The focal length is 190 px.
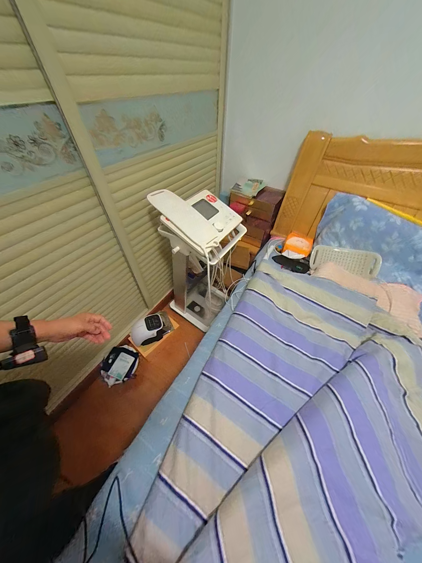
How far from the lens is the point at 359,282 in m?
0.916

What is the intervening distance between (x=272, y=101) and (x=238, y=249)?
3.205ft

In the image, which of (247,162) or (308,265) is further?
(247,162)

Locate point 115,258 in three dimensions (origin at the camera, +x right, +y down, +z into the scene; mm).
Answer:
(-514, -122, 998)

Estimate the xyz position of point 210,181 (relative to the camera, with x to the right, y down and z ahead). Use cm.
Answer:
(-0.5, -74.0, 136.9)

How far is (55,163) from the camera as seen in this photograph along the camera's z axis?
2.033 ft

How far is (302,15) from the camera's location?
3.053 ft

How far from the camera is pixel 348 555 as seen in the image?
432mm

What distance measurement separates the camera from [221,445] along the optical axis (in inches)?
22.11

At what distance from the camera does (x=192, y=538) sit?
451 mm

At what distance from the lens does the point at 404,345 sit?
0.728 m

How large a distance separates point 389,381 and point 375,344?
5.55 inches

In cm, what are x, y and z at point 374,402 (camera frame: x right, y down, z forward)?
(55.0, 40.7, 62.3)

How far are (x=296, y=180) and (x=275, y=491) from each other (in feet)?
4.412

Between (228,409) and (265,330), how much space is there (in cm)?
33.3

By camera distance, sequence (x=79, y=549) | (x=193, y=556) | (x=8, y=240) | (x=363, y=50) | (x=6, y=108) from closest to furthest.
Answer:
(x=193, y=556) → (x=79, y=549) → (x=6, y=108) → (x=8, y=240) → (x=363, y=50)

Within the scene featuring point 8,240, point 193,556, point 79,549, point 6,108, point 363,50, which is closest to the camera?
point 193,556

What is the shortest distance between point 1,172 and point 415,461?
4.874 ft

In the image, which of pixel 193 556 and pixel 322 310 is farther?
pixel 322 310

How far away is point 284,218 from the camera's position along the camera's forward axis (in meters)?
1.229

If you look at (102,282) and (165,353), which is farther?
(165,353)

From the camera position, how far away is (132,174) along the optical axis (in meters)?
0.834

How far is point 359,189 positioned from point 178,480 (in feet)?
4.871
